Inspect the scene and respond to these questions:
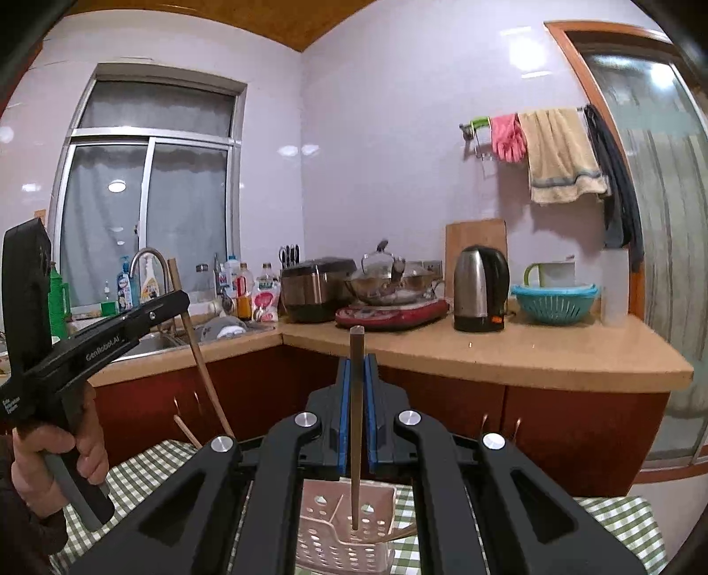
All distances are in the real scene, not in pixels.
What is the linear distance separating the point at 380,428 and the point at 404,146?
1.308 m

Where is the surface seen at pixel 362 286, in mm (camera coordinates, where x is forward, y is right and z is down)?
(888, 20, -40)

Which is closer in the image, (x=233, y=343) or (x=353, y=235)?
(x=233, y=343)

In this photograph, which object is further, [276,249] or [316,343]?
[276,249]

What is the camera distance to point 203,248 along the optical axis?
1.359 m

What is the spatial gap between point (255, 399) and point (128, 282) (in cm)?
79.9

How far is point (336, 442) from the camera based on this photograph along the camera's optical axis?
73 mm

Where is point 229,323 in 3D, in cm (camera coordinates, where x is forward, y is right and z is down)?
(93.8, -47.3, 8.9)

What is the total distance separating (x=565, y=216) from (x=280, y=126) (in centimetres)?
170.1

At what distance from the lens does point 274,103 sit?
4.716ft

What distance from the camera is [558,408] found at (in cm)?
36.7

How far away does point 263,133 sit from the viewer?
4.643 feet

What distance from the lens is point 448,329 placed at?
739mm

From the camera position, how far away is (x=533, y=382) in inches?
15.25

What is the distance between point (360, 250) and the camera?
53.95 inches

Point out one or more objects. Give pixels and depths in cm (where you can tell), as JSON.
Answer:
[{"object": "cloth", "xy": [133, 478]}, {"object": "lidded steel pot", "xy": [390, 279]}, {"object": "sink", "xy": [155, 343]}, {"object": "kettle", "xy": [480, 288], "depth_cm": 65.4}, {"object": "towel", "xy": [560, 155], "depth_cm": 62.1}, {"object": "red hob", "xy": [392, 312], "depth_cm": 78.9}]

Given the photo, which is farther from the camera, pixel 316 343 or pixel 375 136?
pixel 375 136

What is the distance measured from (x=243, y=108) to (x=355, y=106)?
0.719 m
